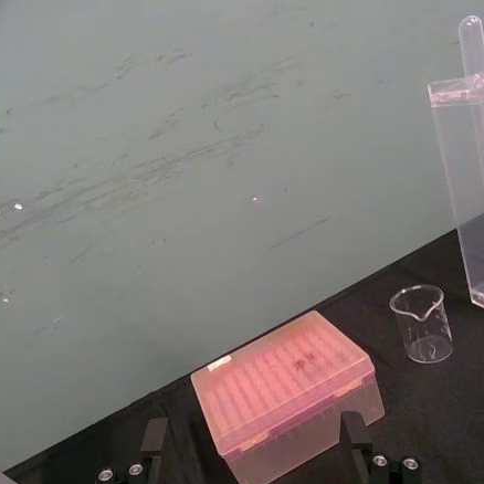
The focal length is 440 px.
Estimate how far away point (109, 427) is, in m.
0.452
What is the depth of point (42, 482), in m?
0.414
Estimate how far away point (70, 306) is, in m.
0.632
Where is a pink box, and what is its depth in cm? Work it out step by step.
Pixel: (281, 387)
Edges: (212, 439), (365, 352)
Size in the image = sqrt((365 - 212)^2 + (439 - 352)^2) = 176 px
Actual size ≈ 11.6 cm
Distance from the camera = focal length * actual size / size in the image = 440 * 11.6 / 176 = 29.0 cm
